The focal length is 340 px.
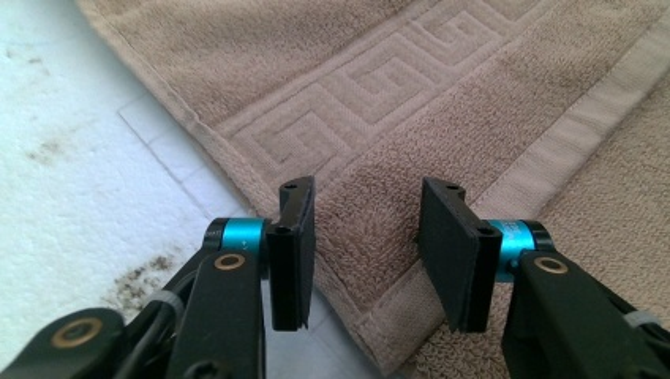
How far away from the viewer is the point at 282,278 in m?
0.072

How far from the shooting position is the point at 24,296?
10.4cm

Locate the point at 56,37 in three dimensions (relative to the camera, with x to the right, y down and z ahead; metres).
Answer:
(-0.132, -0.072, 0.161)

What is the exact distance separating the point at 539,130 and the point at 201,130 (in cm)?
12.6

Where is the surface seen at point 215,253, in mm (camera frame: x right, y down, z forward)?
(-25, 14, 73)

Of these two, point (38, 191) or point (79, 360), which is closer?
point (79, 360)

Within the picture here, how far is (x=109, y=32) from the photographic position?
0.496ft

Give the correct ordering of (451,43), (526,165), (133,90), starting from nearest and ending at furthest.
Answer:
(526,165)
(133,90)
(451,43)

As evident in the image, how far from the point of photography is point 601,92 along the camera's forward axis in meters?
0.147

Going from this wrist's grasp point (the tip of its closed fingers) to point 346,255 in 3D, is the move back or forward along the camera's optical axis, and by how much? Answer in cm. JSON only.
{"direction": "back", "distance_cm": 1.9}

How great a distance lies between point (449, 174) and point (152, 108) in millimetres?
117

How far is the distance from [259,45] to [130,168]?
75 millimetres

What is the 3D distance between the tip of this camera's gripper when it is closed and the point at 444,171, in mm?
29

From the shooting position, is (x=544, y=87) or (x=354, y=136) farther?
(x=544, y=87)

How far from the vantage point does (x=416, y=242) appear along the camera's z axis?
9.8 centimetres

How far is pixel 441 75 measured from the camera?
0.490ft

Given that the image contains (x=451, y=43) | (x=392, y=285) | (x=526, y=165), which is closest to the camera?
(x=392, y=285)

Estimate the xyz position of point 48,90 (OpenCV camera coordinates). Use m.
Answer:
(-0.122, -0.042, 0.145)

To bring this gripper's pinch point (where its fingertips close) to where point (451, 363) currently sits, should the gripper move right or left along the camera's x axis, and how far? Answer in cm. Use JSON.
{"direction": "right", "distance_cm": 1.8}

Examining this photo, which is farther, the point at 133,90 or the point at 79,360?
the point at 133,90

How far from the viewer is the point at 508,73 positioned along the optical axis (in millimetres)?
153

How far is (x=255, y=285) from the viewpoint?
63 mm

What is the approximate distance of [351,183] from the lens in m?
0.106

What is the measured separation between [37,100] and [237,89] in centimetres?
8.8

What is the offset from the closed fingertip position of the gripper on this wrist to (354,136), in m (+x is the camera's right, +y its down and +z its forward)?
(-0.003, -0.025, 0.008)

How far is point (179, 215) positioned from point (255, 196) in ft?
0.114

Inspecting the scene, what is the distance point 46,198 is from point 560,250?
0.169 meters
